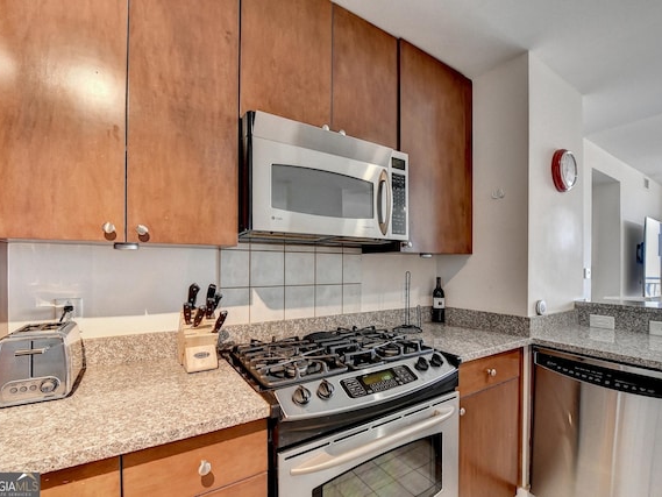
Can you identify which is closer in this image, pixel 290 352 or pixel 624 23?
pixel 290 352

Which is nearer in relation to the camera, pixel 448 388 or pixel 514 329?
pixel 448 388

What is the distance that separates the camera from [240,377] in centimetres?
118

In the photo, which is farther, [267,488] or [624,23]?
[624,23]

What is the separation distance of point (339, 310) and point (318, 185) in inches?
31.5

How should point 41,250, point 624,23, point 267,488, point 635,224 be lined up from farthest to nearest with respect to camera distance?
point 635,224
point 624,23
point 41,250
point 267,488

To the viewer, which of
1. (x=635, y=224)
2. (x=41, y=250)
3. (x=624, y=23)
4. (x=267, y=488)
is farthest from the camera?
(x=635, y=224)

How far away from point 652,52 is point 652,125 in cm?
129

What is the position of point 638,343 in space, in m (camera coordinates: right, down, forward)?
(1.50, 0.47, 1.65)

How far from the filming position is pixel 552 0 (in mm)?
1479

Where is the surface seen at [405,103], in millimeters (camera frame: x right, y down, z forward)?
(390, -758, 1785)

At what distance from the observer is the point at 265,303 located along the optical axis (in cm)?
166

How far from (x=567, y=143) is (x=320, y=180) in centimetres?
175

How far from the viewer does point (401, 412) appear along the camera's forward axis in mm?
1221

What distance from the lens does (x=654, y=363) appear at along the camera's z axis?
1370mm

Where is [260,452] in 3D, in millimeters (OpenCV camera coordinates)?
(-198, 570, 968)

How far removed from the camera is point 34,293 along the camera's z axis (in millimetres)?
1212

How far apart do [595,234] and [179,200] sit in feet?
13.8

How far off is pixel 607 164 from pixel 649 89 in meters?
1.50

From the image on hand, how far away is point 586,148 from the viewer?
3.14 m

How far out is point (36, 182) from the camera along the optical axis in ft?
3.15

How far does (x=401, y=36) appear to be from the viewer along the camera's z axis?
178 centimetres

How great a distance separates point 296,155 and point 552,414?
1753 mm
